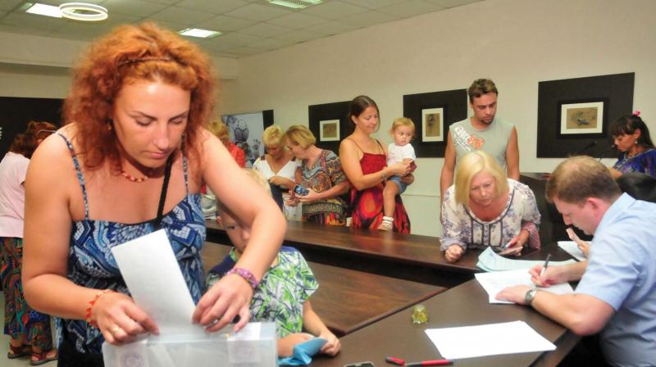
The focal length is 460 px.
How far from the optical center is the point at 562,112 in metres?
4.74

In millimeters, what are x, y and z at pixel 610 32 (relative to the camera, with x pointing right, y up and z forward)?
(2663, 1426, 4383)

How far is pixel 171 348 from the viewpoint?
774 millimetres

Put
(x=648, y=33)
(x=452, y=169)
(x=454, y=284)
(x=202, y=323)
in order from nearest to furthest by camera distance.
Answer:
(x=202, y=323) < (x=454, y=284) < (x=452, y=169) < (x=648, y=33)

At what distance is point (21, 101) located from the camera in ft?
22.3

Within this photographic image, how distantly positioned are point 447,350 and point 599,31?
4349 millimetres

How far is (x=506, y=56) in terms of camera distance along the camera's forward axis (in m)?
5.05

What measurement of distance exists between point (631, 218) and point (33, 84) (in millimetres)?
7830

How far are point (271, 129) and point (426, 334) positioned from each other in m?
3.21

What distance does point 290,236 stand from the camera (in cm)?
315

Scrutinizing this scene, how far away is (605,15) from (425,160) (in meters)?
2.43

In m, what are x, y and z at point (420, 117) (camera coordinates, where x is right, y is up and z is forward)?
(1.16, 0.83, 5.86)

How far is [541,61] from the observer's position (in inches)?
190

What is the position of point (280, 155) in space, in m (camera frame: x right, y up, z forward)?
(-0.45, 0.27, 4.36)

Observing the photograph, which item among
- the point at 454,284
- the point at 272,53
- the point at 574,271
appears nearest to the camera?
the point at 574,271

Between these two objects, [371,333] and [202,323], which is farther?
[371,333]

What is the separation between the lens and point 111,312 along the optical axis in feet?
2.42

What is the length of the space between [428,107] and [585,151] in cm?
184

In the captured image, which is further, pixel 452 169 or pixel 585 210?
pixel 452 169

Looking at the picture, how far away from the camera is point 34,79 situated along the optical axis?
6949 mm

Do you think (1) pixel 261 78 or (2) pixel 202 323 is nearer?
(2) pixel 202 323

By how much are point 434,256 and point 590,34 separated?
343cm

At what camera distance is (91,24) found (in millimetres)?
5758
